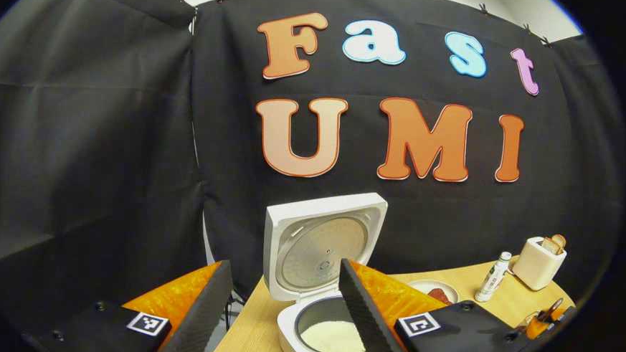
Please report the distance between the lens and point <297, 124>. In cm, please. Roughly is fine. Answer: 81 cm.
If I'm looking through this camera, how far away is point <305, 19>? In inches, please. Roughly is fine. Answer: 28 in.
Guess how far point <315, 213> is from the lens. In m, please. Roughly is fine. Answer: 0.34 m.
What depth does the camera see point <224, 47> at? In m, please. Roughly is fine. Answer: 0.79 m.
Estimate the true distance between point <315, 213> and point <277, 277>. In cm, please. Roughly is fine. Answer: 16 cm.
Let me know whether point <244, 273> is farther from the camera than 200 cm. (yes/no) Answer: No.
